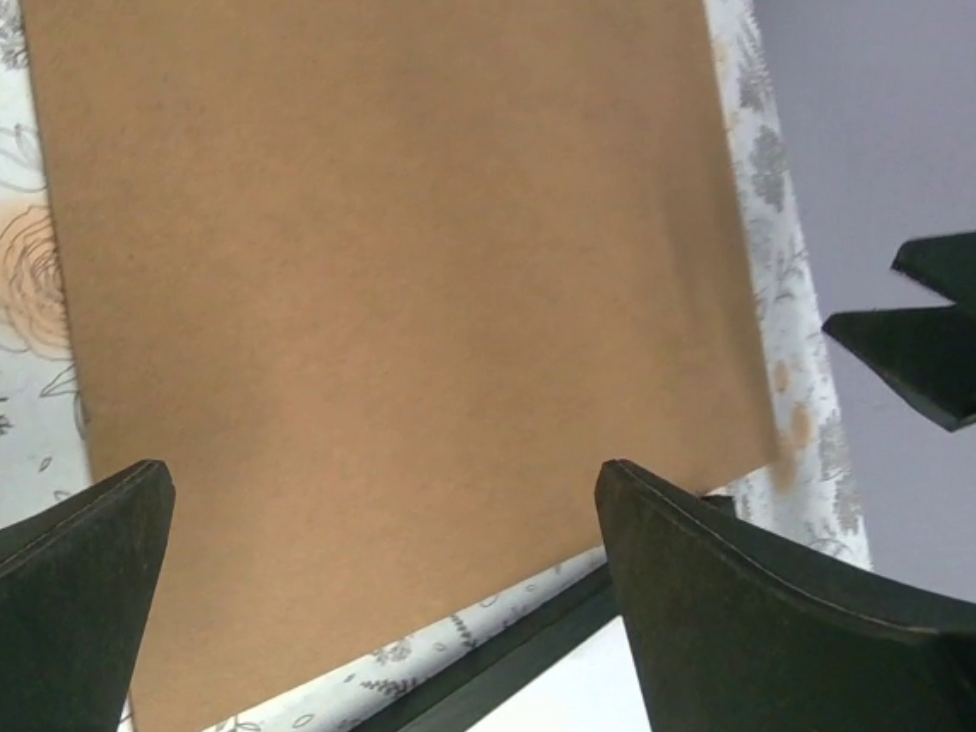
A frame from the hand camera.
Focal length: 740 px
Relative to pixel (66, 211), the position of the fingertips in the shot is lower.
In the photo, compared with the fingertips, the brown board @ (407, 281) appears higher.
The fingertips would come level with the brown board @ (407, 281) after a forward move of 11 cm.
